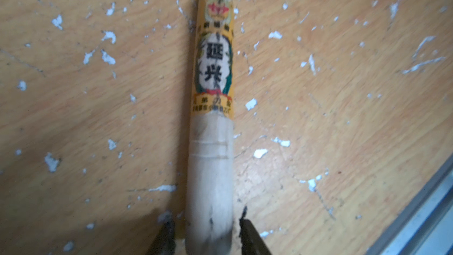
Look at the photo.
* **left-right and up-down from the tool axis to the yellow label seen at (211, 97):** right: 0.1in and up: 2.3in
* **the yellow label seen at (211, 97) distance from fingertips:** 2.5in
